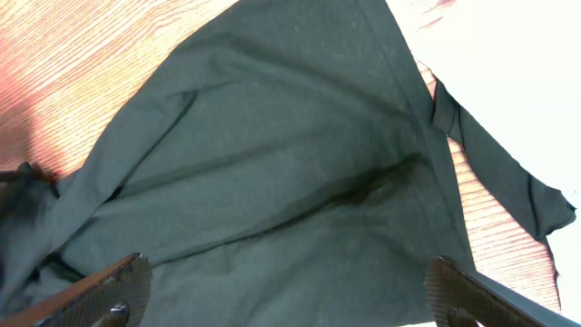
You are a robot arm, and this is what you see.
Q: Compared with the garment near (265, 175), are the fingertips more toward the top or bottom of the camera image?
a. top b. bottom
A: b
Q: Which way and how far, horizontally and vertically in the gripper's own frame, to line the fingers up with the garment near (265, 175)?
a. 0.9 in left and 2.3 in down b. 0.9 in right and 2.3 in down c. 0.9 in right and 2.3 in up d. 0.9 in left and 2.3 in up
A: a
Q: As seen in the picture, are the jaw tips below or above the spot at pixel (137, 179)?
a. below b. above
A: a
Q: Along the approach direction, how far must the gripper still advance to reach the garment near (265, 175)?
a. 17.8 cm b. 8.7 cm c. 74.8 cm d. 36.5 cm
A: a
